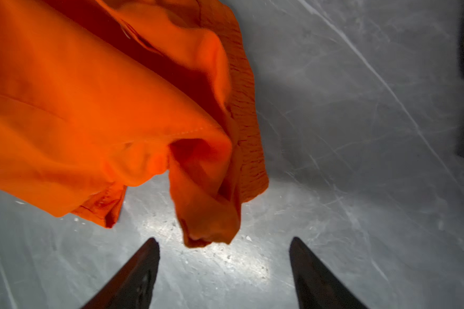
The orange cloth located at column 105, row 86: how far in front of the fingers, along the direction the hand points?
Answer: That'd be 3.5 cm.
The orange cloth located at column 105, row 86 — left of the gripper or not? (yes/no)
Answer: yes
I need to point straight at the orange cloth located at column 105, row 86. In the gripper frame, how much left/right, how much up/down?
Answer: The gripper should go 6.0 cm left and 7.2 cm up.
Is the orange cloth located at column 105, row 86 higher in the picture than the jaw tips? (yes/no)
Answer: Yes.
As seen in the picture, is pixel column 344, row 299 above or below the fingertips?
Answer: In the picture, pixel column 344, row 299 is below the fingertips.
